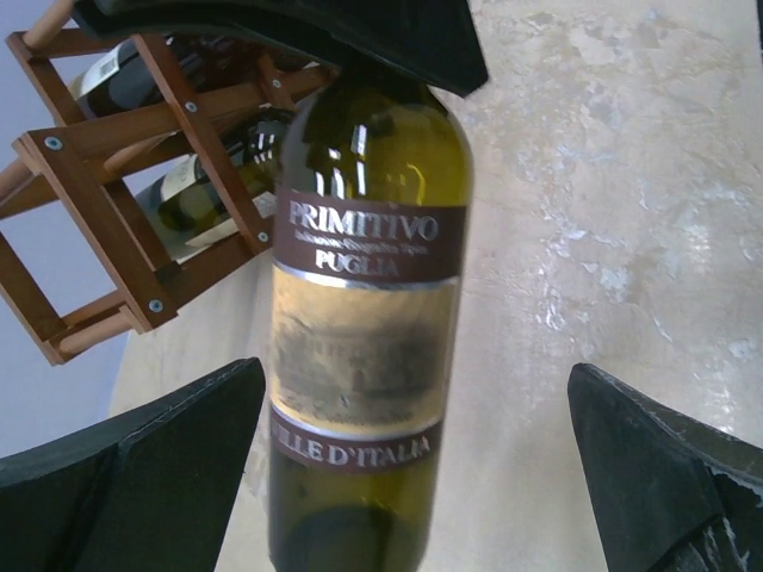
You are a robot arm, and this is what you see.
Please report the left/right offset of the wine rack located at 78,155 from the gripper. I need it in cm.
left: 20.1
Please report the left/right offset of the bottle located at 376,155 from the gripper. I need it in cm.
left: 1.3
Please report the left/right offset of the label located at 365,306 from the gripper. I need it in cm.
left: 1.8
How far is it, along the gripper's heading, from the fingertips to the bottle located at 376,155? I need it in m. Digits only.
0.061
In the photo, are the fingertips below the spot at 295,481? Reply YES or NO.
NO
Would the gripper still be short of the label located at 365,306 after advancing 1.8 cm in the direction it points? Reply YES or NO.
YES
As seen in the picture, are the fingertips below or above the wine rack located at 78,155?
below
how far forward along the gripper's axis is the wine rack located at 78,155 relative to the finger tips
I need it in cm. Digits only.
17.1
